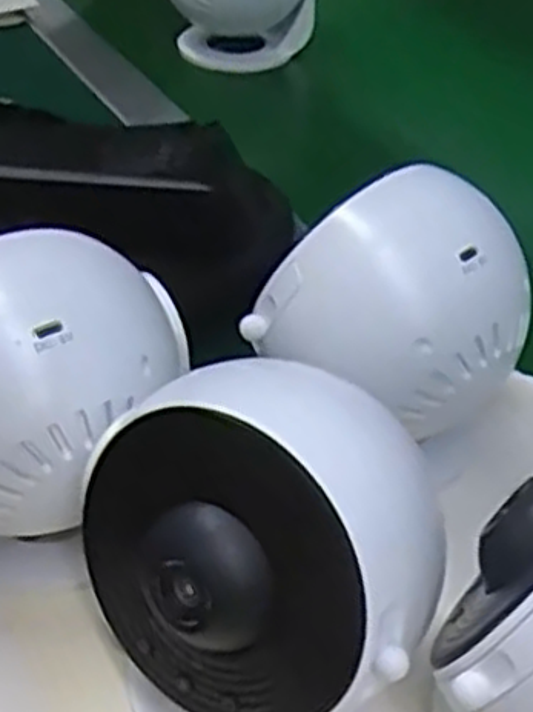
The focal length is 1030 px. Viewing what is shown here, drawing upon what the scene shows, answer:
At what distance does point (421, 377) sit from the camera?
1.185 ft

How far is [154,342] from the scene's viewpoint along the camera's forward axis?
0.347 metres

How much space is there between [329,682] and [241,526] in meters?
0.048

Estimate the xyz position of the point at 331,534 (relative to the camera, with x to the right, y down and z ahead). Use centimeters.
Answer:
(1.7, 4.8, 27.3)

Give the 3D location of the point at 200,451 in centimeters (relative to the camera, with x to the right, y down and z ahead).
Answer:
(-1.8, 2.6, 28.2)

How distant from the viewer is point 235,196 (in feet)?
1.732

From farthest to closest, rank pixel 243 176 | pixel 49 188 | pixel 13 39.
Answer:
pixel 13 39
pixel 243 176
pixel 49 188

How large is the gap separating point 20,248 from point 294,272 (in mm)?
96

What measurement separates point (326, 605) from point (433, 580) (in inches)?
1.40

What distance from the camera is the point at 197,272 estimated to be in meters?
0.544

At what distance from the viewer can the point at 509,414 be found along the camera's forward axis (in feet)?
1.454

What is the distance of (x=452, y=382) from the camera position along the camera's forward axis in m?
0.366

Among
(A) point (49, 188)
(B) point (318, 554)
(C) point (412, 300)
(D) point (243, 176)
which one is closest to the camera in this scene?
(B) point (318, 554)

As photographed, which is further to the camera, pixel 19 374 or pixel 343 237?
pixel 343 237

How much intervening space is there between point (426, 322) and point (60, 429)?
0.423 feet

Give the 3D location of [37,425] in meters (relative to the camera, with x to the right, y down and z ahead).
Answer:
(-0.071, 0.021, 0.318)

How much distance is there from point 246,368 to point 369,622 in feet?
0.270

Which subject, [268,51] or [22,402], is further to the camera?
[268,51]

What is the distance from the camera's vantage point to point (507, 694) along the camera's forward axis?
10.21 inches

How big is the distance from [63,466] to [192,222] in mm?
226

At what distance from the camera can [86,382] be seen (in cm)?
32.2

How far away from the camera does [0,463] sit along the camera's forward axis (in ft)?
1.055

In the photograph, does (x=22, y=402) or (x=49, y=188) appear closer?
(x=22, y=402)
